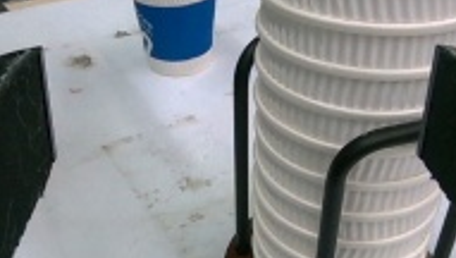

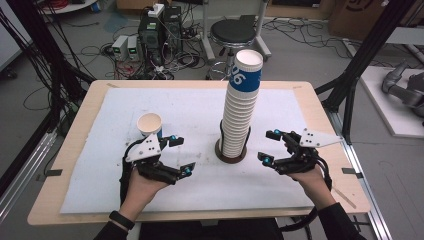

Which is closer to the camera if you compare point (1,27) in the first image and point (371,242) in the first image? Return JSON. {"value": "point (371,242) in the first image"}
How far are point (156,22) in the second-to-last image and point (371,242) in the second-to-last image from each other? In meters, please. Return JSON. {"value_m": 0.289}
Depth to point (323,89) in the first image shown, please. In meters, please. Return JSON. {"value_m": 0.168}
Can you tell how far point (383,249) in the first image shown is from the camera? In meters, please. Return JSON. {"value_m": 0.203}
